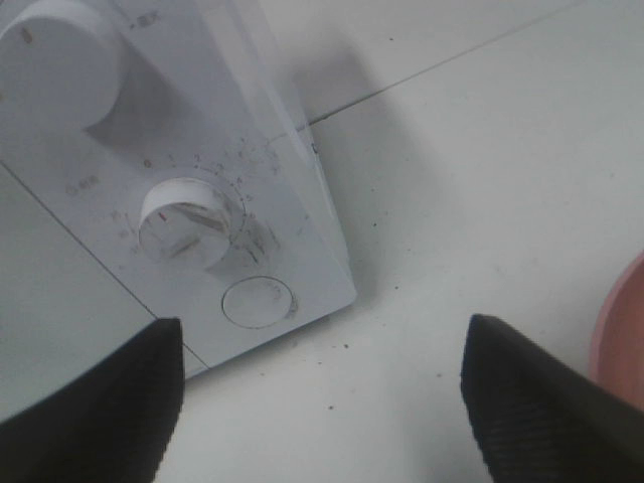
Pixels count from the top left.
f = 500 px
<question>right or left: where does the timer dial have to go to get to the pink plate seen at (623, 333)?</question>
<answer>right</answer>
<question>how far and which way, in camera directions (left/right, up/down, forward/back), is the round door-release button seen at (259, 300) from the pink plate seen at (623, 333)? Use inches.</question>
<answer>left: 5.8 inches, then up: 0.1 inches, then forward: 2.4 inches</answer>
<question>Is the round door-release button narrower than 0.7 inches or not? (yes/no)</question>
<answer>no</answer>
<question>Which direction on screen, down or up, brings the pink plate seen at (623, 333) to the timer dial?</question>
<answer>up</answer>
